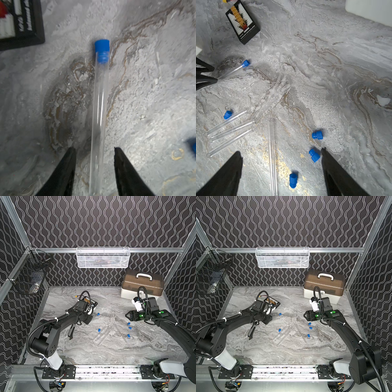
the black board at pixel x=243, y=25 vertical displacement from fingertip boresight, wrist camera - 11.7 centimetres up
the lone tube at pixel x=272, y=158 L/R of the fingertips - left
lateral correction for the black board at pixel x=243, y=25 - left
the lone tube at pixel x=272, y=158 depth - 25.0 centimetres
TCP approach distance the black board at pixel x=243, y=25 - 32.2 centimetres
